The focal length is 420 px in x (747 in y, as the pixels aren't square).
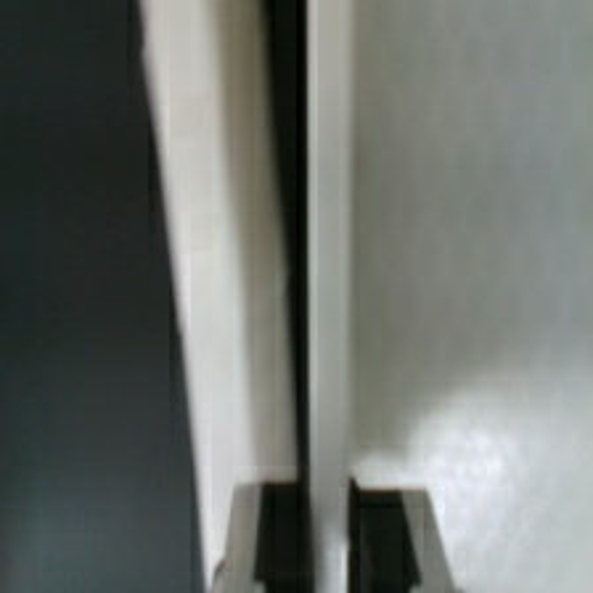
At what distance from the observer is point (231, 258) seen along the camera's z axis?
118 mm

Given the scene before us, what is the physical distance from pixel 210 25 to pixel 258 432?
6.6cm

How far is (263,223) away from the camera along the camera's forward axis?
4.74 inches

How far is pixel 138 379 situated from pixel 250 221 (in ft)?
0.281

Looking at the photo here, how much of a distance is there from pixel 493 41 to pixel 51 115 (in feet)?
0.566

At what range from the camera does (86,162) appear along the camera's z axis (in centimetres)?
17.2

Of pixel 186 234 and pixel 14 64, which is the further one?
pixel 14 64

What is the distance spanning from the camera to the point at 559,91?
74 mm

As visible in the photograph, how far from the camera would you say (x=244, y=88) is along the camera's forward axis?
0.116m

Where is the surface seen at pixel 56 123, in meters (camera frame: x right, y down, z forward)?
(-0.102, -0.040, 0.176)

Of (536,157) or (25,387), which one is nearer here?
(536,157)

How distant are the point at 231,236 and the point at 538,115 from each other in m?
0.075

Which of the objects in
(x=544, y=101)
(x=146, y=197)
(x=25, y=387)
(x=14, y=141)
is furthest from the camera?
(x=25, y=387)

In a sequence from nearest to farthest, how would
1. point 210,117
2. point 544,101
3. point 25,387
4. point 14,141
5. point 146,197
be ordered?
point 544,101
point 210,117
point 146,197
point 14,141
point 25,387

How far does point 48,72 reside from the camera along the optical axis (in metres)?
0.173

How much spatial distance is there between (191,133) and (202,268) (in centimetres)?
2.1

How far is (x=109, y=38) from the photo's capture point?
15.8cm

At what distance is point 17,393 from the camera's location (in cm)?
21.2

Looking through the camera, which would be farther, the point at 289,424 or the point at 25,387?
the point at 25,387

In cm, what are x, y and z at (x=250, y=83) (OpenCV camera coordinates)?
(-1.4, -3.3, 11.7)

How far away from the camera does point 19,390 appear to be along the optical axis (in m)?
0.211

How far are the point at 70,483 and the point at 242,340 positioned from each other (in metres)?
0.134

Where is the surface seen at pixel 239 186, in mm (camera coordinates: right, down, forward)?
(-17, -16, 116)
